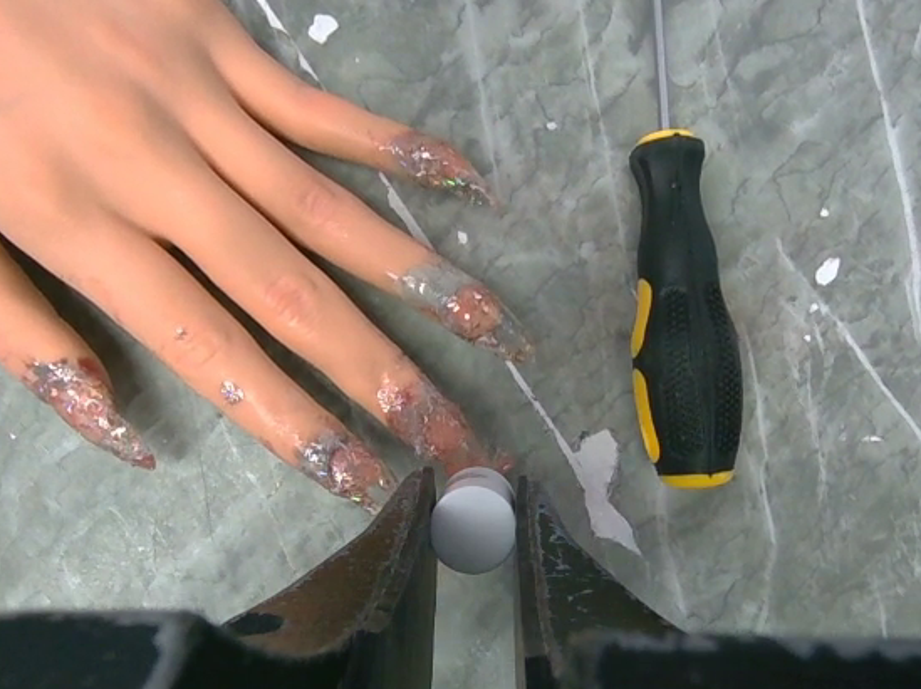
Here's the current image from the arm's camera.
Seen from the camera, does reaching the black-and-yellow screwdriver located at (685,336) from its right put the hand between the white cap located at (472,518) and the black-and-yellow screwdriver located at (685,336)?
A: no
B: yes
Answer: A
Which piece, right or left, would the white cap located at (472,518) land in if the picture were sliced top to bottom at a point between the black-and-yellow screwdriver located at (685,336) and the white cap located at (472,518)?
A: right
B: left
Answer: B
